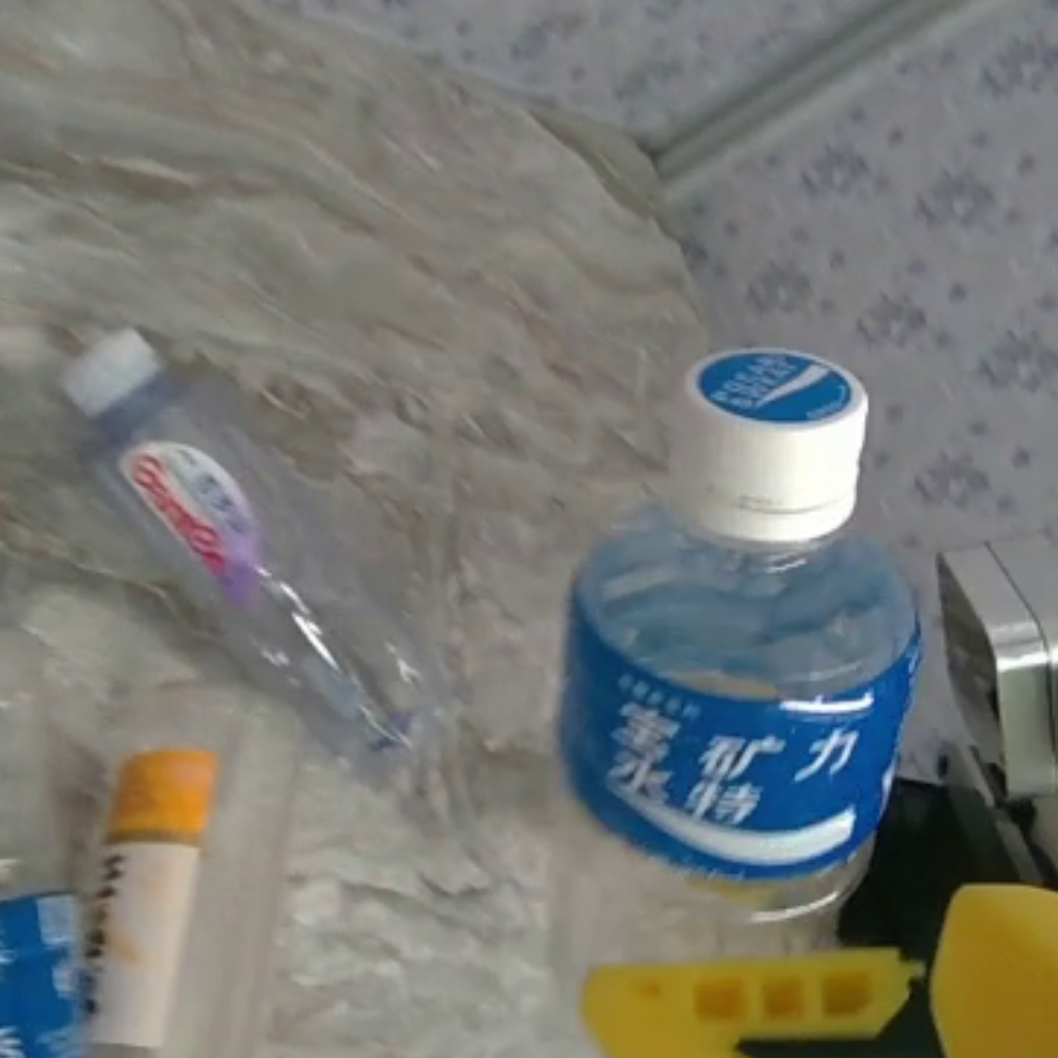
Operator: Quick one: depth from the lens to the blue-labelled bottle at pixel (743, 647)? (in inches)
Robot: 7.7 in.
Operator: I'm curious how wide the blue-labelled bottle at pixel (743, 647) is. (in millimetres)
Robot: 61 mm.
